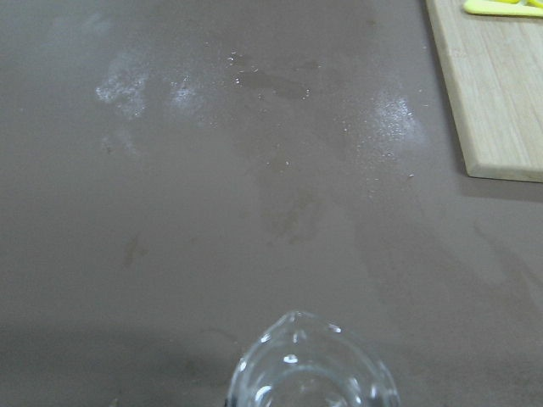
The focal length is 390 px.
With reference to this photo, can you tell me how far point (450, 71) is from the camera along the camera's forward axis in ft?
1.242

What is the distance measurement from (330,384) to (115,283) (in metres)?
0.154

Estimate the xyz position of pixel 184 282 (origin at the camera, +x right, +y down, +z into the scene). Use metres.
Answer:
(-0.059, 0.054, 0.263)

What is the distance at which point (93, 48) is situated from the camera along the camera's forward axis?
404 millimetres

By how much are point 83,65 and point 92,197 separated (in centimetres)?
16.6

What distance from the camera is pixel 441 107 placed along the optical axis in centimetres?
36.8

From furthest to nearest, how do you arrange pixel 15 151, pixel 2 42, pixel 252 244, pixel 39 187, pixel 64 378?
pixel 2 42 → pixel 15 151 → pixel 39 187 → pixel 252 244 → pixel 64 378

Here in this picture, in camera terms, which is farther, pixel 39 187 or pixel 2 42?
pixel 2 42

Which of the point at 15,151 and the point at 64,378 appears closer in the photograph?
the point at 64,378

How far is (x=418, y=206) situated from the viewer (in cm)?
30.3

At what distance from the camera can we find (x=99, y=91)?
0.368 metres

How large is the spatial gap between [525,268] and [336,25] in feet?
1.028

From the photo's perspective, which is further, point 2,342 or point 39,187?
point 39,187

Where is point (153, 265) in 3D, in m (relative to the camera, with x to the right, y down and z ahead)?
(-0.081, 0.044, 0.269)

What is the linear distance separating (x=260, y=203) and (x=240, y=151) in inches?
2.19

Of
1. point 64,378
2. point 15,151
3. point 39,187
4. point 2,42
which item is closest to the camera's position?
point 64,378

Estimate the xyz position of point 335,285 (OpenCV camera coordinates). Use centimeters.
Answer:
(4.3, 5.6, 26.5)

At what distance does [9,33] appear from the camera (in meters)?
0.415

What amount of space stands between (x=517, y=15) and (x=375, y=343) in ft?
1.315

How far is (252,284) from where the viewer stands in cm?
26.4

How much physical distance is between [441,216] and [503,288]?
6.4 cm

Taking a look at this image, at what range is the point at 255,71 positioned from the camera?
1.283 ft

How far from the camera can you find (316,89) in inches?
14.87
